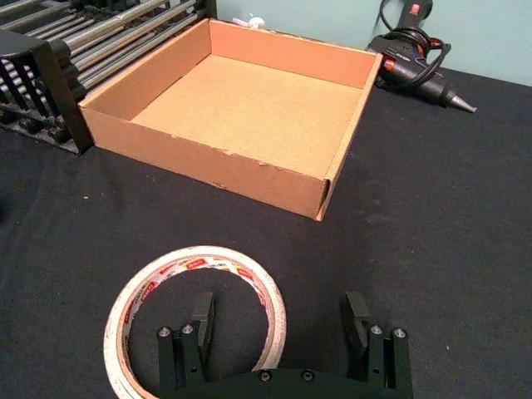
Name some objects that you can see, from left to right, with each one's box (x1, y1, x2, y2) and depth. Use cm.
- metal roller conveyor: [64, 0, 168, 52]; 23.3 cm
- metal roller conveyor: [71, 0, 197, 71]; 24.5 cm
- brown cardboard box: [81, 20, 381, 220]; 30.6 cm
- metal roller conveyor: [81, 11, 204, 90]; 26.4 cm
- white tape roll: [104, 246, 286, 399]; 14.9 cm
- black heat gun: [367, 0, 476, 113]; 32.5 cm

